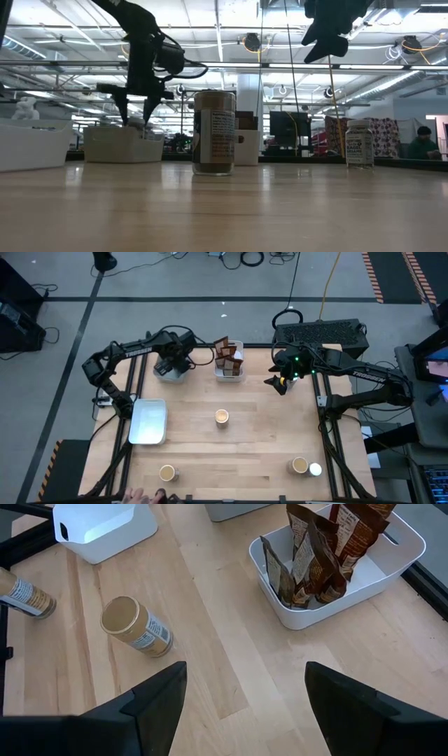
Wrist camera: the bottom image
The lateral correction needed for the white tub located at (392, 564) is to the right.
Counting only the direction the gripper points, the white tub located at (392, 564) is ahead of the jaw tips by 24.8 centimetres.
